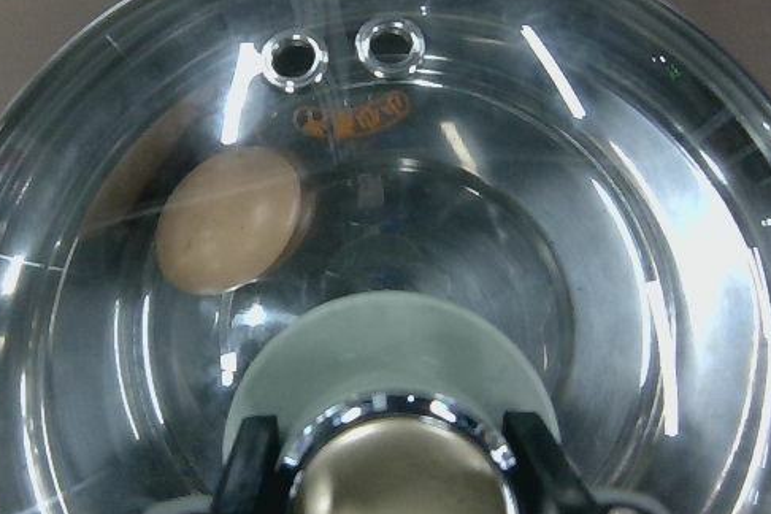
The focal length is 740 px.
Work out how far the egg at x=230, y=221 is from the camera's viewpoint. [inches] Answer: 10.1 in
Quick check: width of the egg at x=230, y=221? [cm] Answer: 5.9 cm
